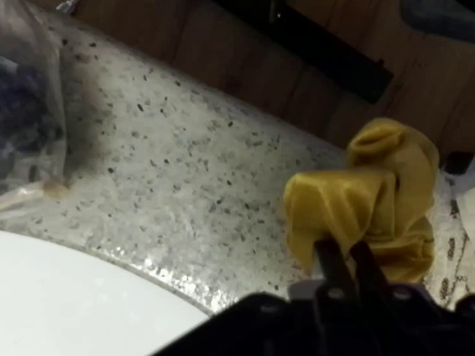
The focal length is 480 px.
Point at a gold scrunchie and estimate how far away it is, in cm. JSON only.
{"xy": [373, 200], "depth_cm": 15.7}
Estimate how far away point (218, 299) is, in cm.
24.5
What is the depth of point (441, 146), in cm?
104.9
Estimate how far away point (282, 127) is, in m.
0.23
